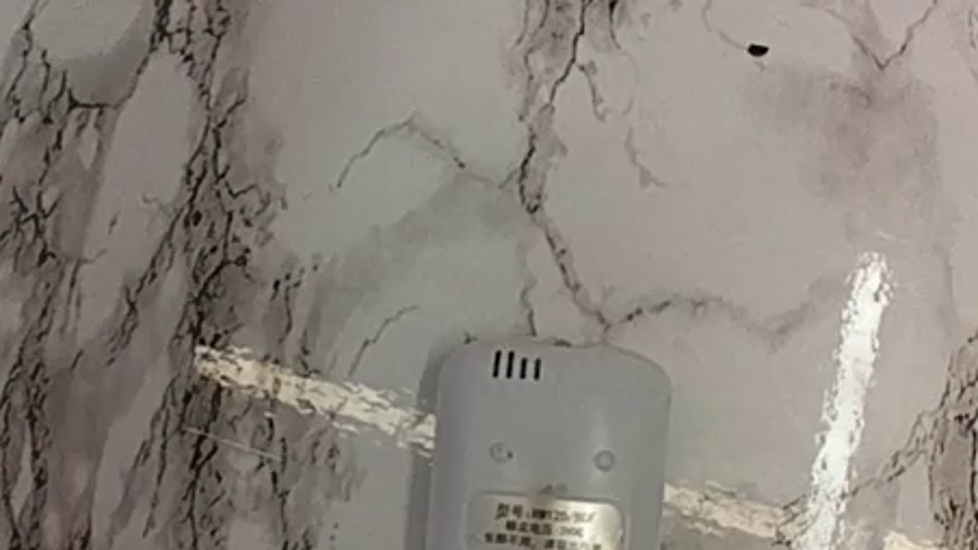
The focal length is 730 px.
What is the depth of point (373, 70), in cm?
15.6
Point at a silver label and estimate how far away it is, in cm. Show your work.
Pixel: (513, 529)
Edge pixels: (471, 524), (621, 540)
Size in the image = sqrt((621 - 471)^2 + (540 - 524)^2) = 151 px
Physical size: about 2.7 cm
Distance = focal length * physical size / size in the image = 730 * 2.7 / 151 = 13.1 cm
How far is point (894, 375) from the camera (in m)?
0.154
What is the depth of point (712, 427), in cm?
15.1
